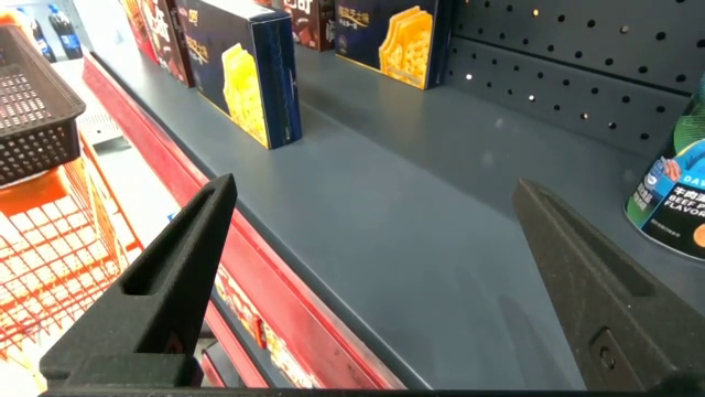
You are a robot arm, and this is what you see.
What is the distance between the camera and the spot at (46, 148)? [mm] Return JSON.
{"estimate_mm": 379}
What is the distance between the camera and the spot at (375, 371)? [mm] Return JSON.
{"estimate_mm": 174}
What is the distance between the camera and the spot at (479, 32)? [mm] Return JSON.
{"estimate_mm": 405}
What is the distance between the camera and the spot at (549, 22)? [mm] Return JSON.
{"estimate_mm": 353}
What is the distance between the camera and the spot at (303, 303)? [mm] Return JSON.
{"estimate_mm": 208}
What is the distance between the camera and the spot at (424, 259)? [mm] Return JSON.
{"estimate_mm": 227}
